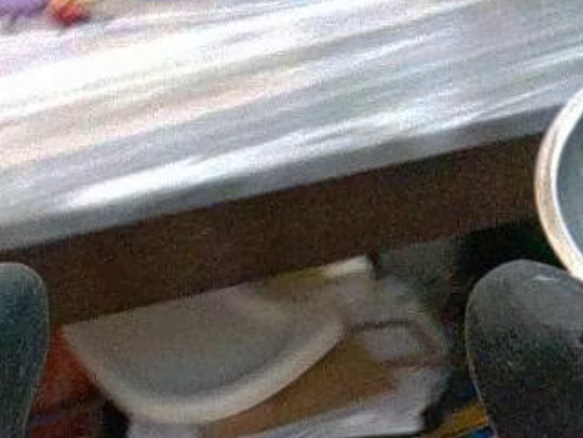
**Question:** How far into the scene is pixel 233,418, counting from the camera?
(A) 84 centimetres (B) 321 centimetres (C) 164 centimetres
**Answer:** (A) 84 centimetres

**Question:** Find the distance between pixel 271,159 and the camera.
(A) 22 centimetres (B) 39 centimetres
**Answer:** (B) 39 centimetres

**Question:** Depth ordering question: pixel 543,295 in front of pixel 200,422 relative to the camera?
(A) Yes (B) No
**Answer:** (A) Yes

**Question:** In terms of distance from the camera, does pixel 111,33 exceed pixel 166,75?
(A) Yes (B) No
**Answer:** (A) Yes

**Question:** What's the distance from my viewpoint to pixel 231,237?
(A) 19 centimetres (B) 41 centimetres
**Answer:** (B) 41 centimetres

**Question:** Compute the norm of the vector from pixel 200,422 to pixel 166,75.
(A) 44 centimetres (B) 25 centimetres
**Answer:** (A) 44 centimetres

